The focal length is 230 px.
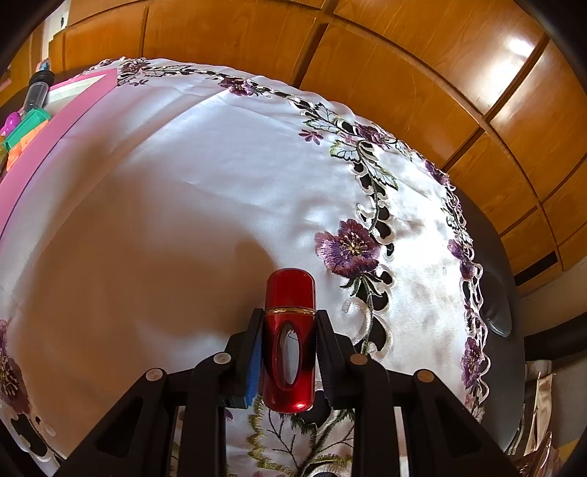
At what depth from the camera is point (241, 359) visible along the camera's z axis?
7.8 centimetres

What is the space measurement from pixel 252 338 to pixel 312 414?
0.061 meters

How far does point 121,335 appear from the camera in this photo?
0.292ft

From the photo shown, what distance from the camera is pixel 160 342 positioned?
9.7 centimetres

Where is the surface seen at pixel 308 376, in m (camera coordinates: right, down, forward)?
(0.009, 0.056, 0.094)

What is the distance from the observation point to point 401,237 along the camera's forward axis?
202mm

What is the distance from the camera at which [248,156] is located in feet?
0.604

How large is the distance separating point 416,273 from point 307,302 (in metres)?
0.134

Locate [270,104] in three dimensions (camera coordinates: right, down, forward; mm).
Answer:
(-23, -199, 246)

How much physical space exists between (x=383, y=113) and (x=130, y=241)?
46.9 cm

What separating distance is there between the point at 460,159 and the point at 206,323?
0.579 metres

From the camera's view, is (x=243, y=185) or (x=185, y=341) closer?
(x=185, y=341)

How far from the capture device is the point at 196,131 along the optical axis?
0.178 m

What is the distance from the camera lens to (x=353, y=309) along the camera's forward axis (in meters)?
0.145

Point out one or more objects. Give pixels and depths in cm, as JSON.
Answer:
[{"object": "white cloth", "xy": [183, 206], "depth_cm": 13.9}, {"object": "red bottle", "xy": [290, 341], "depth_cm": 9.8}]

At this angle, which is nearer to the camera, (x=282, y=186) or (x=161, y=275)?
(x=161, y=275)

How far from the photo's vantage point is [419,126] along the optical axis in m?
0.354
